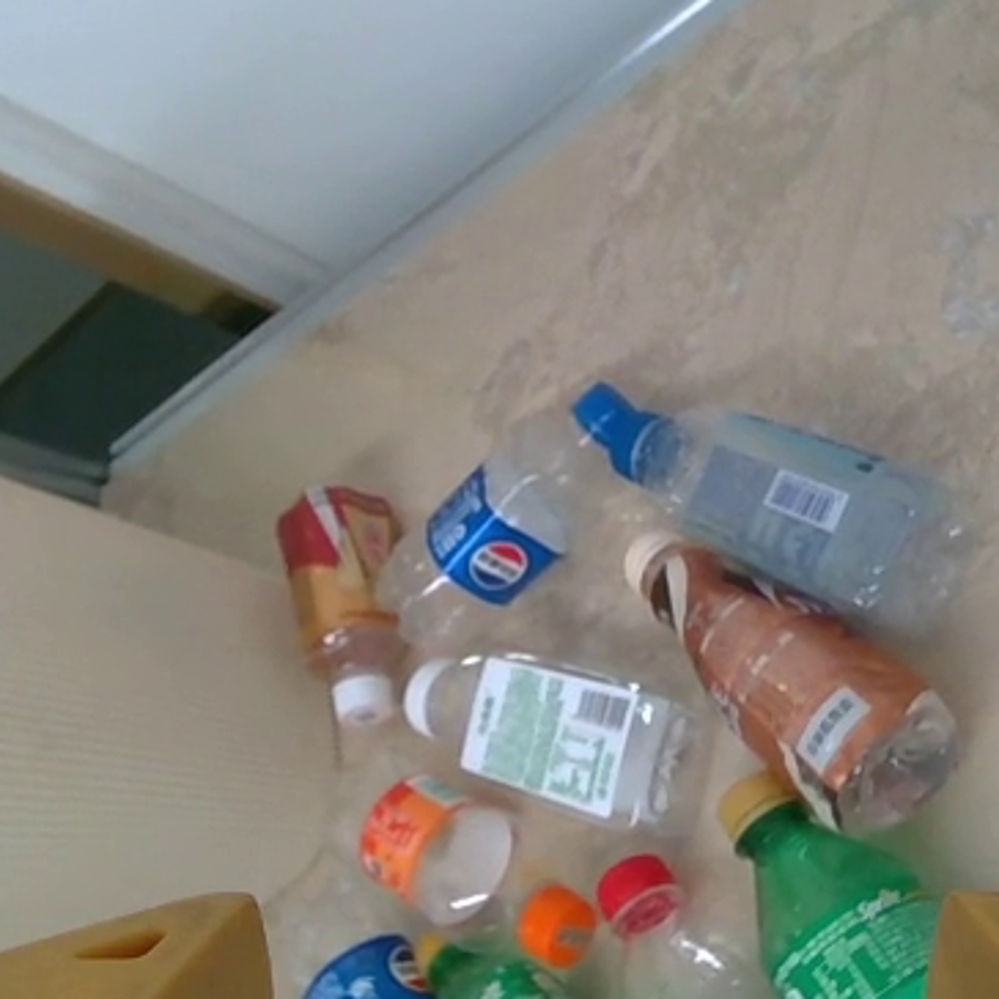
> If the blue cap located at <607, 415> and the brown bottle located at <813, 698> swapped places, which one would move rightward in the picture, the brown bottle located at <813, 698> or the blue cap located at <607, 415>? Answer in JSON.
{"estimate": "the blue cap"}
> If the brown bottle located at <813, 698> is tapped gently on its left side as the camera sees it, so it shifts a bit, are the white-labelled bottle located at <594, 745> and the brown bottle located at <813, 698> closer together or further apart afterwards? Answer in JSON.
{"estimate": "further apart"}
